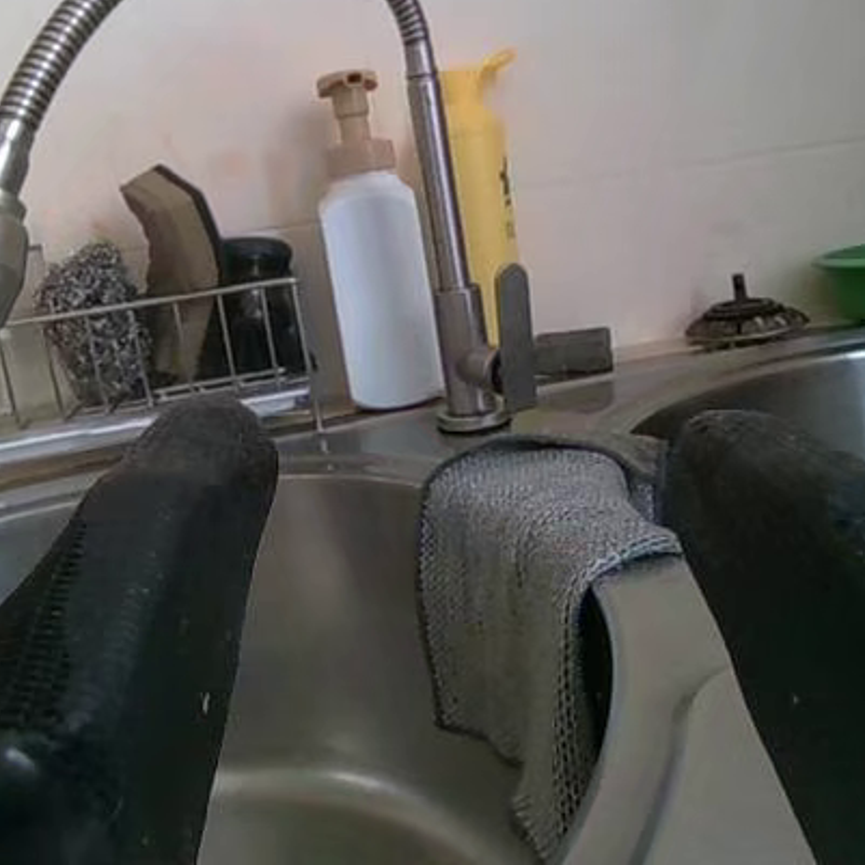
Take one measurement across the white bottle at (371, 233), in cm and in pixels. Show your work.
Real span ≈ 18.9 cm
Edge pixels: (344, 73), (402, 406)
Span in pixels = √((402 − 344)² + (406 − 73)²) = 338 px
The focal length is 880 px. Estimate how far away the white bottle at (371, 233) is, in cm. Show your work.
Distance = focal length × real span / span in pixels = 880 × 18.9 / 338 = 49.2 cm
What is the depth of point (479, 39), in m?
0.542
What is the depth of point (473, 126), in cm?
51.4
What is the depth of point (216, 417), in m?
0.096
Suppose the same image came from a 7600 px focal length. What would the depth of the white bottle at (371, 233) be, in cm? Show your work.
Distance = focal length × real span / span in pixels = 7600 × 18.9 / 338 = 425.0 cm
